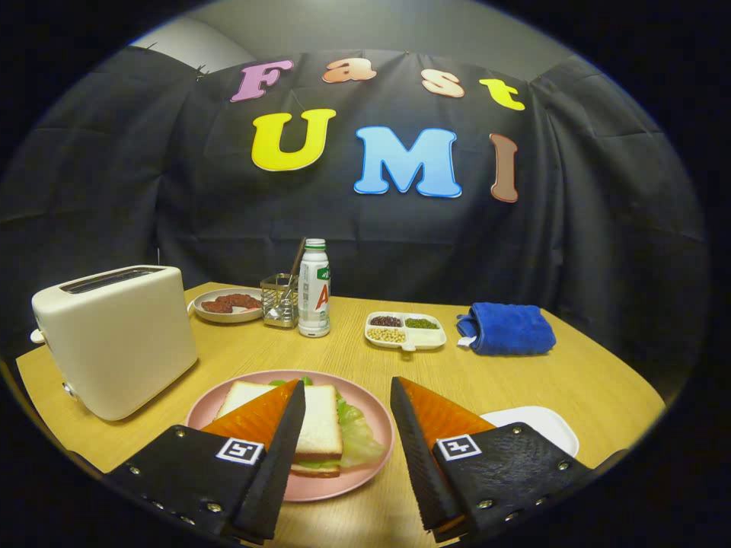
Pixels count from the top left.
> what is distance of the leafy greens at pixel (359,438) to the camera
I'd say 18.6 cm.
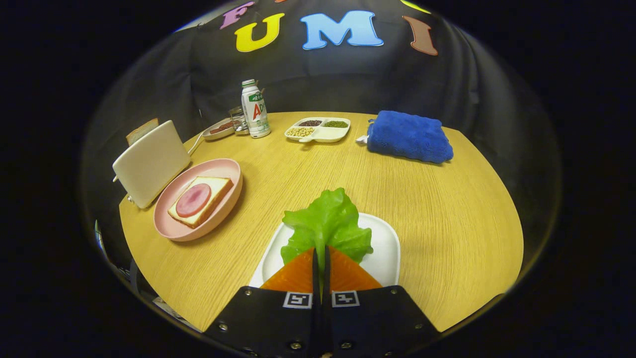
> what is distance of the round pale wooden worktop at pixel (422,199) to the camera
I'd say 21.6 cm.
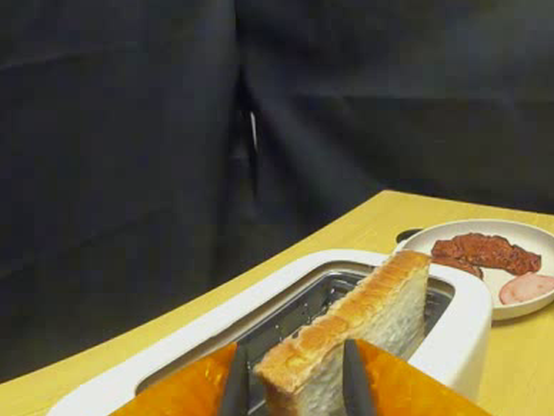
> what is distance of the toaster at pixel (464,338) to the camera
I'd say 17.7 cm.
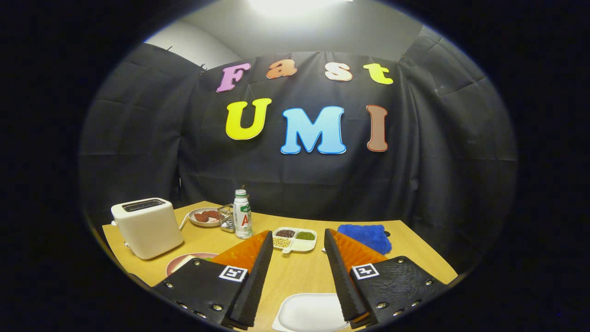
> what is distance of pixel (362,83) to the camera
I'd say 79.3 cm.
